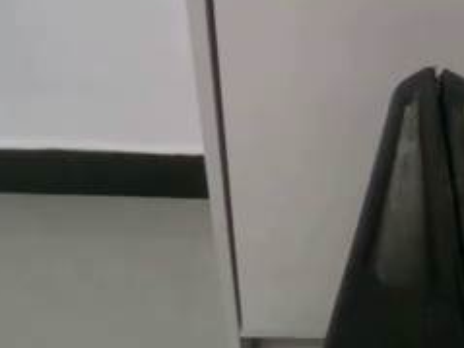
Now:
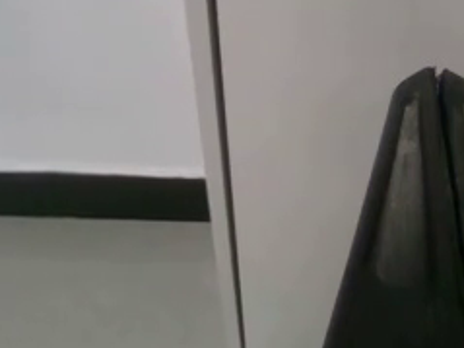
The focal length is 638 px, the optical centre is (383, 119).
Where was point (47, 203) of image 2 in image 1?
[50, 179]
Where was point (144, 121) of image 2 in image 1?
[143, 98]
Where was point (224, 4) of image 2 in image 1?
out of view
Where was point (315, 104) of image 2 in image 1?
[302, 57]
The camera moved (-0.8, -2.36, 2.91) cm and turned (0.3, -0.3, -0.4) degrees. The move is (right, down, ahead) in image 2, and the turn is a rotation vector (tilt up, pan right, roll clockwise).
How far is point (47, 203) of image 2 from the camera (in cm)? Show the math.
In image 1: (50, 179)
Lens distortion: small
Without the rotation = (50, 179) rotated by (-0.3, 0.3, 0.4) degrees = (54, 180)
Disparity in y = 180 − 203 = -23 px
Pixels from centre = 180 − 119 = 61 px
Depth = (focal length × move down − pixels from centre × move ahead) ÷ disparity = (638 × (-2.36) − 61 × 2.91) ÷ (-23) = (-1505.68 − 177.51) ÷ (-23) = -1683.19 ÷ (-23) = 73.2 cm
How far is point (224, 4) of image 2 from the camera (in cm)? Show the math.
In image 1: out of view, so can't triangulate
Depth by eye ≈ 26.4 cm
